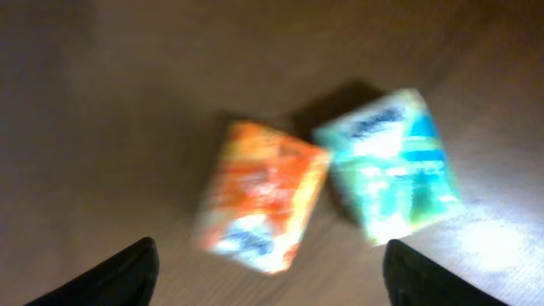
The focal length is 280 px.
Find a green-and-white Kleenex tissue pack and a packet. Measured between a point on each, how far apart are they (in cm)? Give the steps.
Green-and-white Kleenex tissue pack: pixel (393, 178), depth: about 15.5 cm
Packet: pixel (259, 201), depth: about 16.2 cm
Difference in the image plane: about 7.7 cm
Depth difference = 16.2 - 15.5 = 0.7 cm
Total distance = sqrt(difference in the image plane^2 + depth difference^2) = sqrt(7.7^2 + 0.7^2) = 7.7 cm
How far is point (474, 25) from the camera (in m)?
0.163
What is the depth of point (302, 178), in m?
0.161
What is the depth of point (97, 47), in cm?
16.8
